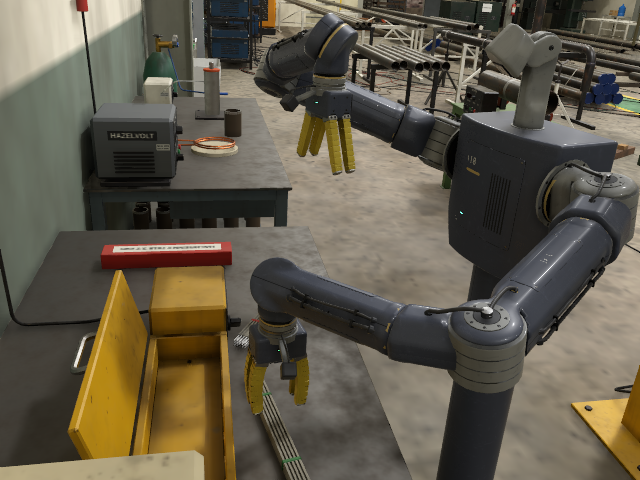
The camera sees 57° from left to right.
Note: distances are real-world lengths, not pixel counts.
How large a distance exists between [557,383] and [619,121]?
6.951 meters

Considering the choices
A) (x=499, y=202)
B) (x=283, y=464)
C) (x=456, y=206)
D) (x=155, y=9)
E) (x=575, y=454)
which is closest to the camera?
(x=283, y=464)

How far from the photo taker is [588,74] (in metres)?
7.489

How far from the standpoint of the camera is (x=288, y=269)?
0.941m

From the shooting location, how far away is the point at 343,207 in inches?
182.96

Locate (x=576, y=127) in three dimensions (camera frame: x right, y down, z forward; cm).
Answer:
(342.8, -150.3, 788.2)

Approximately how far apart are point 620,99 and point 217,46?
22.929ft

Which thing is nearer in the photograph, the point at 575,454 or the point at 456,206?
the point at 456,206

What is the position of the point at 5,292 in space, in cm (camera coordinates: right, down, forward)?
(-70.6, 11.8, 132.3)

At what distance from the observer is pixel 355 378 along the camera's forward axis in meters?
1.254

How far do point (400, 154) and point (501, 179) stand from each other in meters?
5.055

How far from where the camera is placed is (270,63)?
1292mm

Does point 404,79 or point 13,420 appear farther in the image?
point 404,79

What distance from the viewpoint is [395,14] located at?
45.152 ft

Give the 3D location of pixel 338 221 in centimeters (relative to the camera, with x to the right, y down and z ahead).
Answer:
(13.7, -13.7, 437.2)

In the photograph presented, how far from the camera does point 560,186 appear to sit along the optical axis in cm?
110.2

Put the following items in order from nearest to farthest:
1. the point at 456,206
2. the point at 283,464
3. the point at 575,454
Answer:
the point at 283,464 → the point at 456,206 → the point at 575,454

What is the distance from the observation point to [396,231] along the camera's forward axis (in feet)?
13.951

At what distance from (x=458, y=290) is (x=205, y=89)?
188.0 cm

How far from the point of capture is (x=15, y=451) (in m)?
1.018

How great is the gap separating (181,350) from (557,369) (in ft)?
6.990

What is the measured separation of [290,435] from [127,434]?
11.68 inches

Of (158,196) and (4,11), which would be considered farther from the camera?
(158,196)
